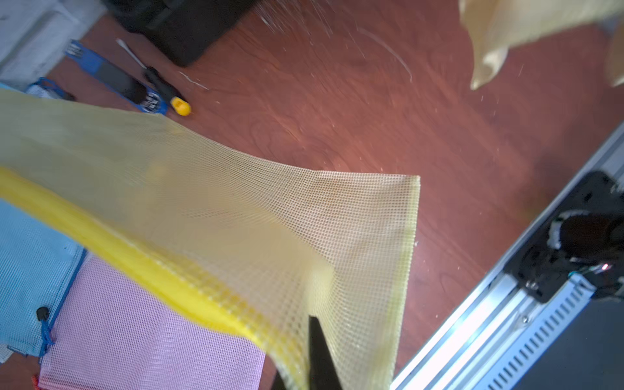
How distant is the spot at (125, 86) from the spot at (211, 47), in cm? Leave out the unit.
13.9
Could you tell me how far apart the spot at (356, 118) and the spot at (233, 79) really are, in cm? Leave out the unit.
20.6
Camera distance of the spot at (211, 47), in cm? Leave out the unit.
35.5
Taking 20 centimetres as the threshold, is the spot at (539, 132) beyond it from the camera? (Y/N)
Y
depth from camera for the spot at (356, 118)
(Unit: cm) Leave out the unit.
34.6
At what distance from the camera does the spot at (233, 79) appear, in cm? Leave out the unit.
35.3
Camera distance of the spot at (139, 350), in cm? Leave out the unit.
34.5
